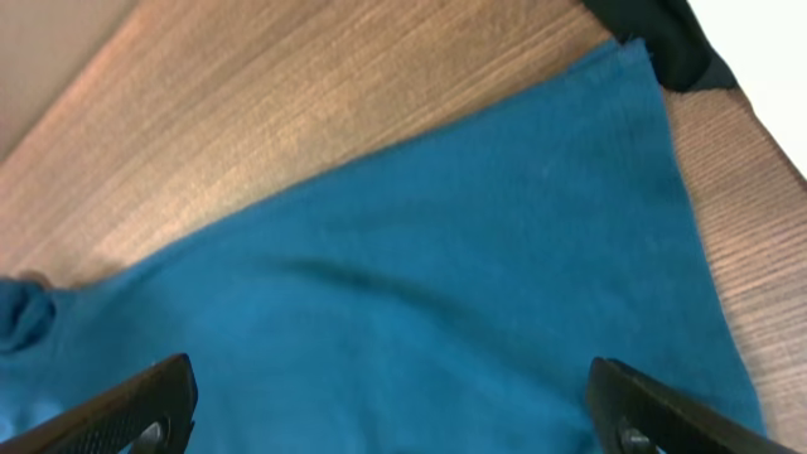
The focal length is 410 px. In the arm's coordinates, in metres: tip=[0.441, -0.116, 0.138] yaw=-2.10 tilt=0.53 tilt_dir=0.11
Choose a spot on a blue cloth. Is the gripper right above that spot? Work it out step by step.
Blue cloth: pixel (394, 309)
Spot straight below the gripper: (486, 285)
Offset right in the image ≈ -0.056 m
Offset up in the image ≈ -0.019 m
Image right, in the arm's axes = (cos(yaw), sin(yaw)) = (cos(-2.10), sin(-2.10)) = (-0.505, -0.863)
Image up, in the arm's axes = (-sin(yaw), cos(yaw)) = (0.863, -0.505)
Move = offset right · image right + offset up · image up = -0.056 · (-0.505, -0.863) + (-0.019) · (0.863, -0.505) = (0.012, 0.058) m
Goal = tip + move = (0.441, -0.116) + (0.012, 0.058) = (0.453, -0.058) m
Distance to move = √(0.012² + 0.058²) = 0.059 m
Lined up (within 0.02 m)? 0.059 ≥ 0.02, so no
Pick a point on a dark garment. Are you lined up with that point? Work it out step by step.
Dark garment: pixel (660, 20)
Spot straight below the gripper: (486, 285)
Offset right in the image ≈ 0.084 m
Offset up in the image ≈ 0.132 m
Image right, in the arm's axes = (cos(yaw), sin(yaw)) = (cos(-2.10), sin(-2.10)) = (-0.505, -0.863)
Image up, in the arm's axes = (-sin(yaw), cos(yaw)) = (0.863, -0.505)
Move = offset right · image right + offset up · image up = 0.084 · (-0.505, -0.863) + 0.132 · (0.863, -0.505) = (0.071, -0.139) m
Goal = tip + move = (0.441, -0.116) + (0.071, -0.139) = (0.512, -0.255) m
Distance to move = √(0.071² + (-0.139)²) = 0.156 m
Lined up (within 0.02 m)? 0.156 ≥ 0.02, so no
